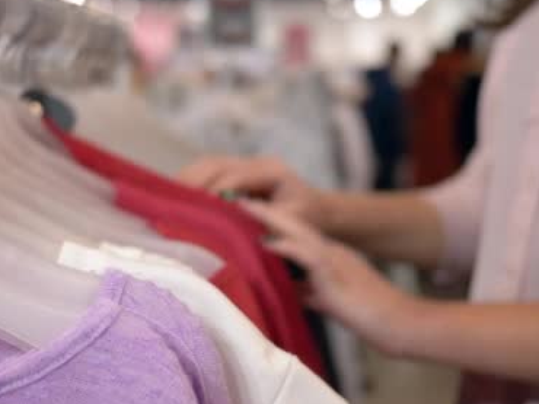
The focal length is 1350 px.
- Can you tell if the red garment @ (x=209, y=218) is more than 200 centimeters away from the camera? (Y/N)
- N
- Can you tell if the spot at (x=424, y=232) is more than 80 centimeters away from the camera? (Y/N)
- Y
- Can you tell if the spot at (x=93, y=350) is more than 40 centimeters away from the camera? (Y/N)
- Y
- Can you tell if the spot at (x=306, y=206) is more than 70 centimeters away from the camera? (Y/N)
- Y
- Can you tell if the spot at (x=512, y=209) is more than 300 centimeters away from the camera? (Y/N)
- N
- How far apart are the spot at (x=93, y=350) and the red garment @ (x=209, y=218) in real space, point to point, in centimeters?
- About 30.7 centimeters.
